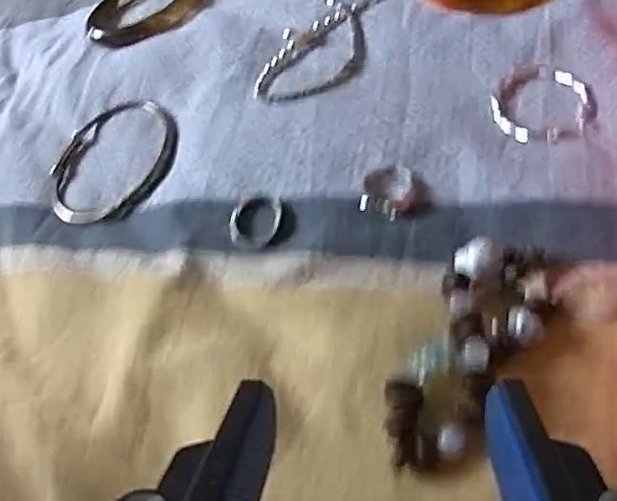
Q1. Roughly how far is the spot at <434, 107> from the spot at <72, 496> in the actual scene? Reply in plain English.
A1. Somewhere around 7.8 in.

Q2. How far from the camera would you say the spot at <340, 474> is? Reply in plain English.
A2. Around 6.2 in.

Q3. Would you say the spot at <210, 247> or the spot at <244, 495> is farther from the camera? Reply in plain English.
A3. That's the spot at <210, 247>.

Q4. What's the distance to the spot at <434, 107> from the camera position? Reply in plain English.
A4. Maybe 8.8 in.

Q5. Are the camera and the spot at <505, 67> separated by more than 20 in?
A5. No.

